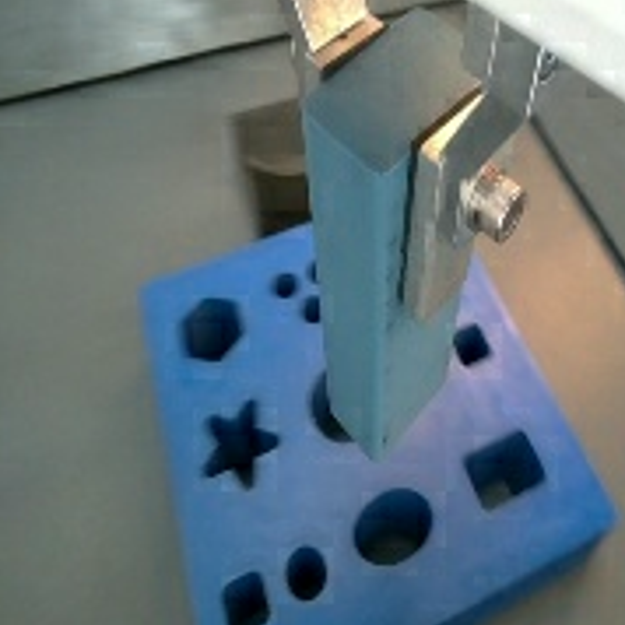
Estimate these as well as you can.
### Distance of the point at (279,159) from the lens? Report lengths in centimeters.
50.1 cm

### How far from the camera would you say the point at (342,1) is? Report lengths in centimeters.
13.4 cm

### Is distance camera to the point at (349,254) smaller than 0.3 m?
Yes

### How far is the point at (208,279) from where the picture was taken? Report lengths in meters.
0.387 m

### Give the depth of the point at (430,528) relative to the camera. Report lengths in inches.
11.9 in

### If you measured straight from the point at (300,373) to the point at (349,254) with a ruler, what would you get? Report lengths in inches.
8.1 in

